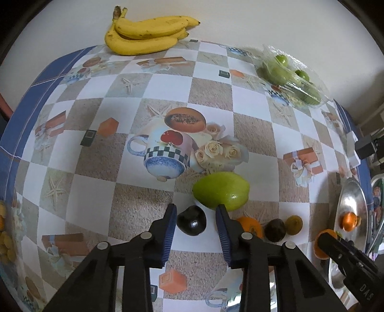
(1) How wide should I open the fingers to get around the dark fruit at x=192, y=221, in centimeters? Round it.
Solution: Edge to edge, the dark fruit at x=192, y=221 spans 3 cm.
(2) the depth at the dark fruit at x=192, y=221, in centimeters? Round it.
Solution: The distance from the camera to the dark fruit at x=192, y=221 is 12 cm.
